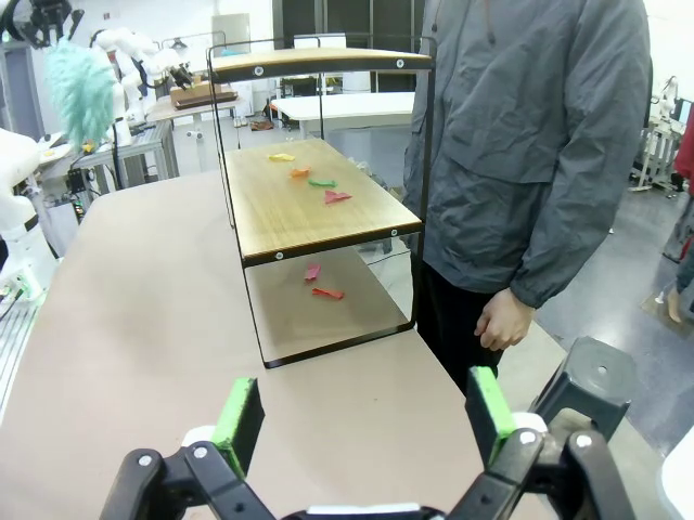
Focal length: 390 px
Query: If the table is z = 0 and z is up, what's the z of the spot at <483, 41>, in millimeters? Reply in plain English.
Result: Relative to the table, the height of the spot at <483, 41> is 368 millimetres.
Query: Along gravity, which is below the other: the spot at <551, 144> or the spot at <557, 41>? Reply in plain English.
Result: The one that's lower is the spot at <551, 144>.
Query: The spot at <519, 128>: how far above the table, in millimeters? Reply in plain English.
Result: Measured up from the table, the spot at <519, 128> is at 253 millimetres.
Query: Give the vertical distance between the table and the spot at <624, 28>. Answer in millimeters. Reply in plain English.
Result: The spot at <624, 28> is 422 millimetres above the table.
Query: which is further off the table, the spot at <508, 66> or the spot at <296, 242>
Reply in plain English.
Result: Of the spot at <508, 66> and the spot at <296, 242>, the spot at <508, 66> is higher.
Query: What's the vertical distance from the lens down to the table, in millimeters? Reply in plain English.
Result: The camera is 362 millimetres above the table.
